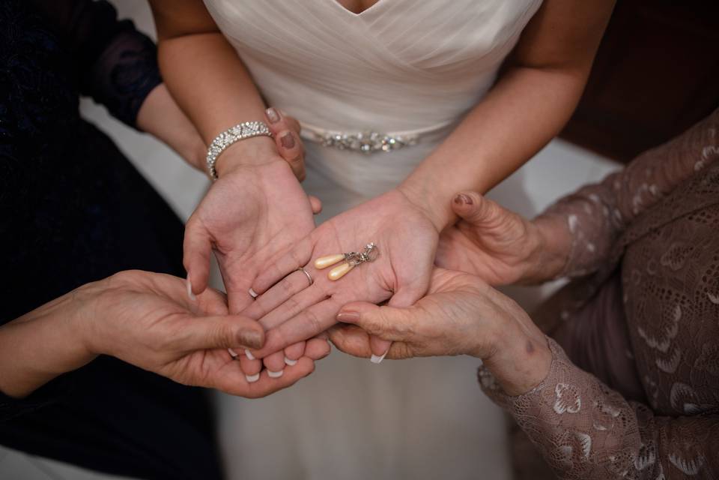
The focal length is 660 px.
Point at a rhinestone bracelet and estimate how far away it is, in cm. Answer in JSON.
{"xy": [234, 138], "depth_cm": 58.8}
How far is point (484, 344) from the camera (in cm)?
49.7
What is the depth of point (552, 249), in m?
0.620
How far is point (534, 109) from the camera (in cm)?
59.8
